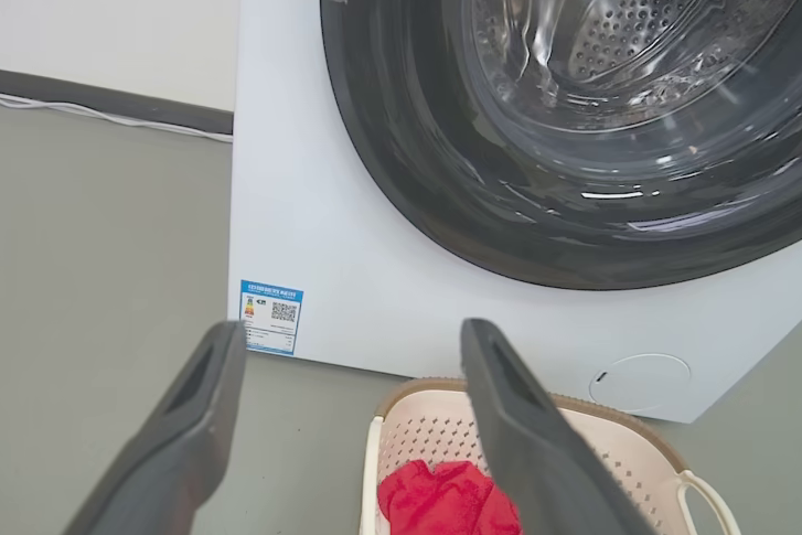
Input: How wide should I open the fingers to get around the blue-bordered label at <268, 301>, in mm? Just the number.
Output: 69
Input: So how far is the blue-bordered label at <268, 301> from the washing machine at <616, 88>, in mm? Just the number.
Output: 415
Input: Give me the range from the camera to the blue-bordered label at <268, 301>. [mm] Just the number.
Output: 635
